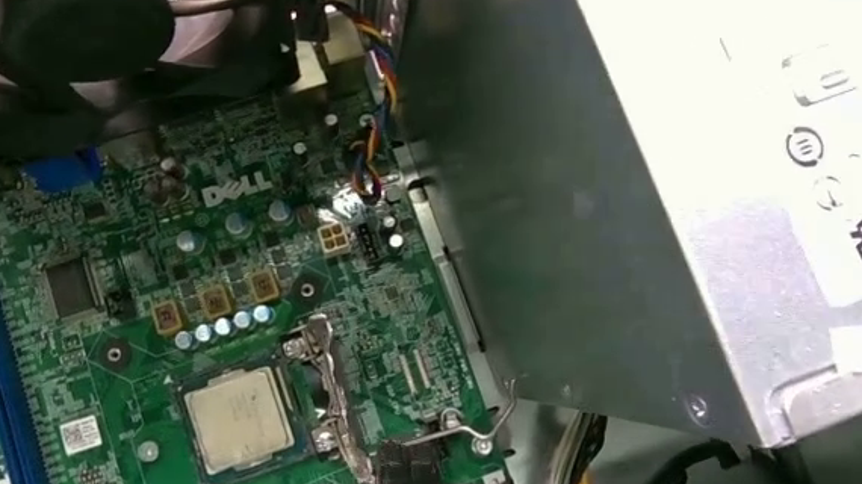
<question>In this image, is the cpu narrower than 0.06 m? Answer in JSON.</question>
<answer>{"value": true}</answer>
